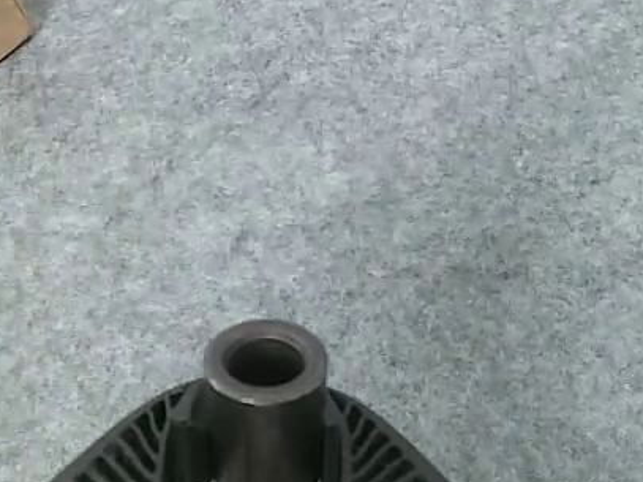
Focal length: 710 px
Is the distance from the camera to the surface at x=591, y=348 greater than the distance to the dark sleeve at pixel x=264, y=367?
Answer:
yes
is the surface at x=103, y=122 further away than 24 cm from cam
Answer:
yes
